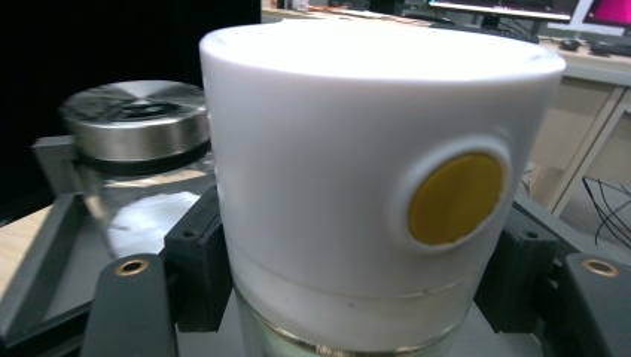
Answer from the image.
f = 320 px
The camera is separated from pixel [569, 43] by 122.3 centimeters.
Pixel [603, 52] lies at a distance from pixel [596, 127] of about 28.9 centimeters.
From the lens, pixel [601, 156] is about 119.0 centimeters away.
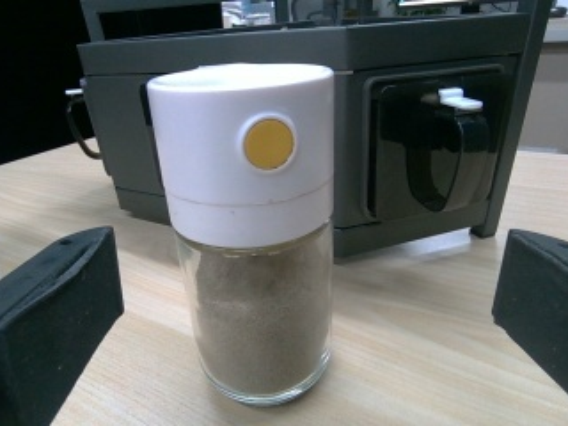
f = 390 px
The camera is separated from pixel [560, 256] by 7.6 centimeters.
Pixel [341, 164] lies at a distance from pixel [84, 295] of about 18.0 centimeters.
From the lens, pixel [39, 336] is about 6.2 centimeters away.
